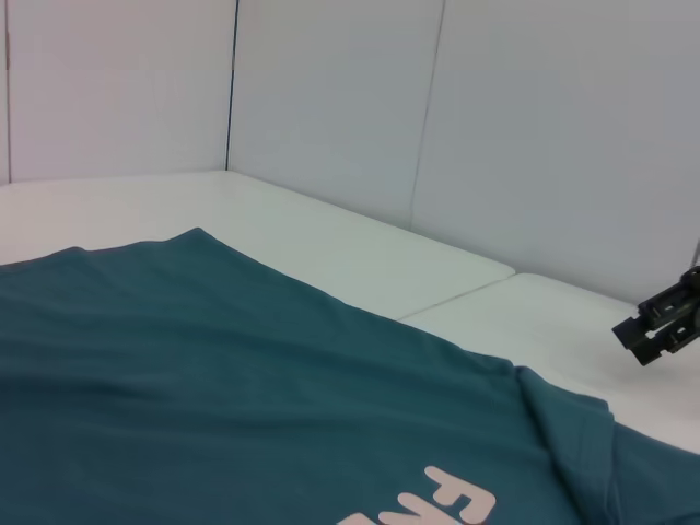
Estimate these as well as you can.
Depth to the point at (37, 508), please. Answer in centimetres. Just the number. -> 34.2
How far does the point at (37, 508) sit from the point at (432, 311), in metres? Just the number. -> 0.431
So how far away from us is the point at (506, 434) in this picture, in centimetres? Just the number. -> 46.9
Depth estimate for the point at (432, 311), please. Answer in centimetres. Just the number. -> 68.7
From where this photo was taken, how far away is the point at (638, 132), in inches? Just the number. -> 30.5
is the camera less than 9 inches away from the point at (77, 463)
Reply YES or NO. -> NO.
